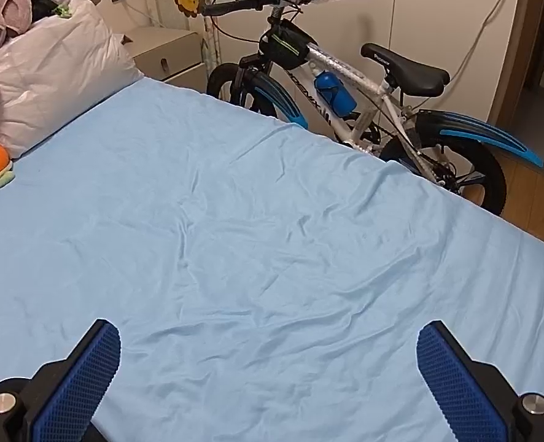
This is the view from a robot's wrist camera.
How far does the bicycle at (361, 96) lie from the point of view of this shot, in centimetres?

107.0

Which of these two is further from the camera: the spot at pixel (247, 274), the spot at pixel (306, 342)?

spot at pixel (247, 274)

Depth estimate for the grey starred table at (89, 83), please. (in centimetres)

No grey starred table in this image

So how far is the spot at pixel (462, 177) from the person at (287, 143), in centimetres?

Not visible

Say the depth of the spot at pixel (290, 280). (in centimetres)

54.9

